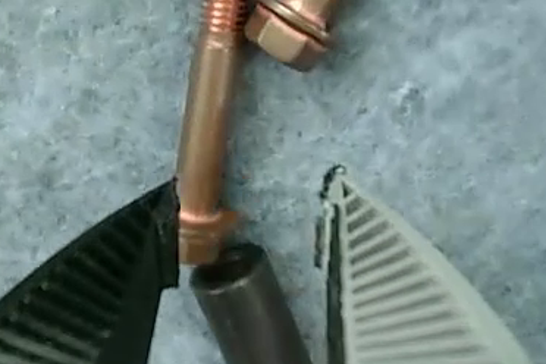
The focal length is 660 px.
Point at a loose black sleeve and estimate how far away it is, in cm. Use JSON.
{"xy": [253, 344], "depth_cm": 13.9}
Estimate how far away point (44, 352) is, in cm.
8.7
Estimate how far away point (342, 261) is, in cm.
9.7
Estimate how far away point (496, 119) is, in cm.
13.7
